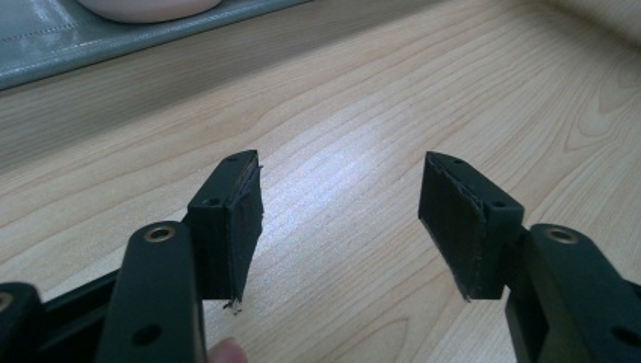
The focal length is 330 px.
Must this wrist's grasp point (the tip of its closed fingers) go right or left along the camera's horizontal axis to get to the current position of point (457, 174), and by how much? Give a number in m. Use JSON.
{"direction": "right", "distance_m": 0.033}

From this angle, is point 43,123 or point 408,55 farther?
point 408,55

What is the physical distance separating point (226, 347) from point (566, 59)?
1.151 ft

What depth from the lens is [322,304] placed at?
0.465ft

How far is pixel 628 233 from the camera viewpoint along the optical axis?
0.672 ft

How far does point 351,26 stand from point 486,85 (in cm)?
11.0

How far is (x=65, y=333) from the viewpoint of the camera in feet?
0.200

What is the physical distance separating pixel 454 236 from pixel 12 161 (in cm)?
17.8

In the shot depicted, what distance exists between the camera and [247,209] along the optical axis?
0.092 metres

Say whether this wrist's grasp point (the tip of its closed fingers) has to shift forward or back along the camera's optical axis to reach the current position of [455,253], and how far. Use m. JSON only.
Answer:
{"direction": "back", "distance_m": 0.020}

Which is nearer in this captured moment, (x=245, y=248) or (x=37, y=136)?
(x=245, y=248)

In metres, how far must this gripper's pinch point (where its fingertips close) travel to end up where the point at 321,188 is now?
0.063

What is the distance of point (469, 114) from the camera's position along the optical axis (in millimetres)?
224

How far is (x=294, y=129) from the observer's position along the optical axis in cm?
18.4

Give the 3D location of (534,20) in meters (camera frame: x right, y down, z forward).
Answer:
(0.206, -0.156, 0.314)

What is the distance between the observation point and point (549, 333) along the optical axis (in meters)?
0.058

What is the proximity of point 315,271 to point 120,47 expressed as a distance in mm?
158

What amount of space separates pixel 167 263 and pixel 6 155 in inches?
5.24

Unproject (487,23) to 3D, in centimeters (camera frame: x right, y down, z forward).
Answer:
(14.9, -14.1, 29.0)

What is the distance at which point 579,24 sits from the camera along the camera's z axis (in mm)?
333

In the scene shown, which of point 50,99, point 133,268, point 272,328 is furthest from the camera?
point 50,99

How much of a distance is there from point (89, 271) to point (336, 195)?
0.111 meters

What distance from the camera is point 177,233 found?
0.243 feet

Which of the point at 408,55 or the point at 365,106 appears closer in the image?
the point at 365,106

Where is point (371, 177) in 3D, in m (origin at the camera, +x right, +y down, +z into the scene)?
(0.028, -0.002, 0.180)

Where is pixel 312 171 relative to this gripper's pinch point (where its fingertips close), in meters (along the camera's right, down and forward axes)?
(-0.009, -0.001, 0.065)

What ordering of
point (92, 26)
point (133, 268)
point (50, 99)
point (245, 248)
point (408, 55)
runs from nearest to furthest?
point (133, 268)
point (245, 248)
point (50, 99)
point (92, 26)
point (408, 55)
